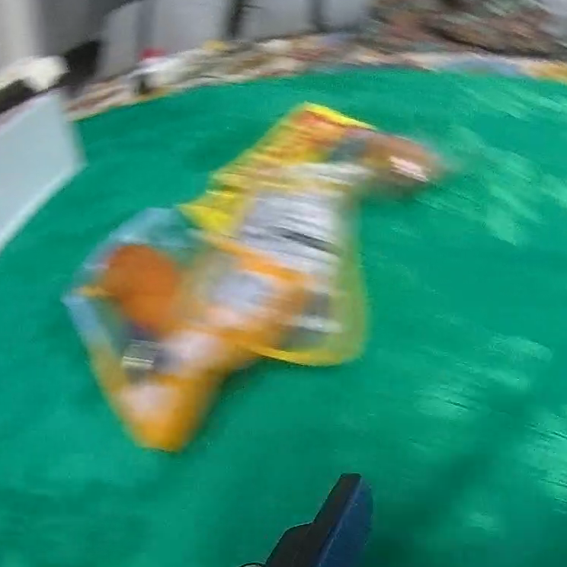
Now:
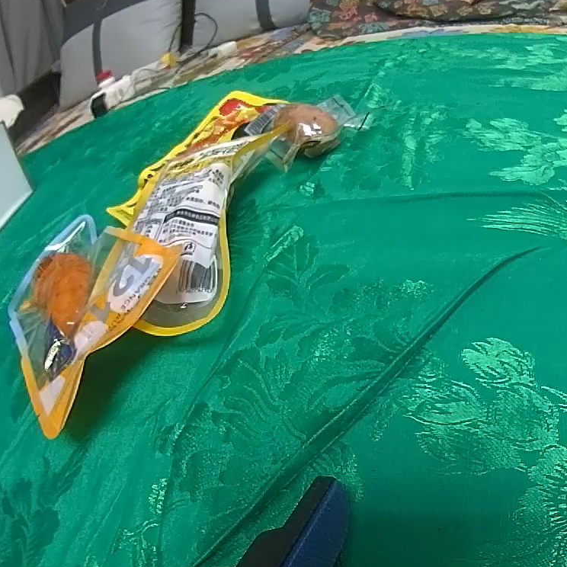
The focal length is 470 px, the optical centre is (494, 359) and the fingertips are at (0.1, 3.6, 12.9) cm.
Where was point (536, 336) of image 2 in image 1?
out of view
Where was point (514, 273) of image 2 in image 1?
out of view
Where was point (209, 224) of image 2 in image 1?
[326, 252]
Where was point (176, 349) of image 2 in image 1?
[275, 368]
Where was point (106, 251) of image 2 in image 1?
[191, 254]
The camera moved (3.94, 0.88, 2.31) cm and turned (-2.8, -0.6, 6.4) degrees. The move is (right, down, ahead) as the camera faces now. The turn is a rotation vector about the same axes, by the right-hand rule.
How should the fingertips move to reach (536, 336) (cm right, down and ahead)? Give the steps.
In image 1: out of view, so can't triangulate
Depth by eye ≈ 15.0 cm
Right of the camera = (x - centre x) * depth / focal length = (536 - 494) * 15.0 / 470 = 1.3 cm
Down from the camera = (y - centre y) * depth / focal length = (336 - 359) * 15.0 / 470 = -0.7 cm
From the fingertips = (right, down, depth) - fingertips = (1.3, -0.7, 15.0) - (0.1, 3.6, 12.9) = (1.2, -4.3, 2.1) cm
Would the fingertips close on that exact spot? no
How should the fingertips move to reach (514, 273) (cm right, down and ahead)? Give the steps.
In image 1: out of view, so can't triangulate
Depth by eye ≈ 16.8 cm
Right of the camera = (x - centre x) * depth / focal length = (514 - 494) * 16.8 / 470 = 0.7 cm
Down from the camera = (y - centre y) * depth / focal length = (273 - 359) * 16.8 / 470 = -3.1 cm
From the fingertips = (right, down, depth) - fingertips = (0.7, -3.1, 16.8) - (0.1, 3.6, 12.9) = (0.6, -6.7, 3.9) cm
Would the fingertips close on that exact spot? no
